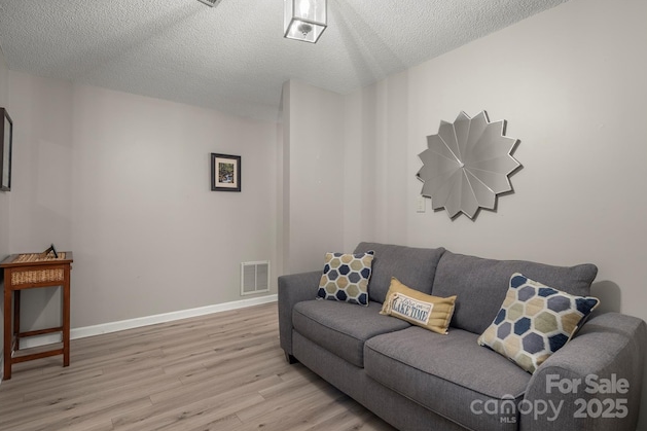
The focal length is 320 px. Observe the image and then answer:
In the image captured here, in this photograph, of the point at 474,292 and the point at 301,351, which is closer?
the point at 474,292

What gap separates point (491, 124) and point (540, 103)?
303 millimetres

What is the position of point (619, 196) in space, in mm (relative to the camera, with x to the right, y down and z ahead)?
(1580, -99, 1729)

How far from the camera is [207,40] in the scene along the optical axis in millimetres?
2331

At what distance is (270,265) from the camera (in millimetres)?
4257

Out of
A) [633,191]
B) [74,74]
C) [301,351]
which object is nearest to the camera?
[633,191]

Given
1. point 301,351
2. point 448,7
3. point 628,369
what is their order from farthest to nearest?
point 301,351, point 448,7, point 628,369

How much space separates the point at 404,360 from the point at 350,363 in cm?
48

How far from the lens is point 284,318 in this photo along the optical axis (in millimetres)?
2533

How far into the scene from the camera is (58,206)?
2967mm

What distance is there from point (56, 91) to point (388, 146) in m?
3.10

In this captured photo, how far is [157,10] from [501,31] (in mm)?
2272

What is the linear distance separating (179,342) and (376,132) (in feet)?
8.87

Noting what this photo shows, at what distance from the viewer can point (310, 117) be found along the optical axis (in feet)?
10.6

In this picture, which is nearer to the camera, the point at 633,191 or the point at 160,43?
the point at 633,191

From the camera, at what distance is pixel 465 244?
8.02 feet

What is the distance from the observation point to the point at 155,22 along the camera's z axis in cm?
212

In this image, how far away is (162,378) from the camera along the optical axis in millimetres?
2328

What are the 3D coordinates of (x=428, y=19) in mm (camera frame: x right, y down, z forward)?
(684, -1280, 2111)

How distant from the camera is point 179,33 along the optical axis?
7.36 ft

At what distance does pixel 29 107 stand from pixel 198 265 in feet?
6.88

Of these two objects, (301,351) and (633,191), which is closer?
(633,191)

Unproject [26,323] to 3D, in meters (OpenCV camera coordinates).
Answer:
(-2.59, 0.94, 2.82)
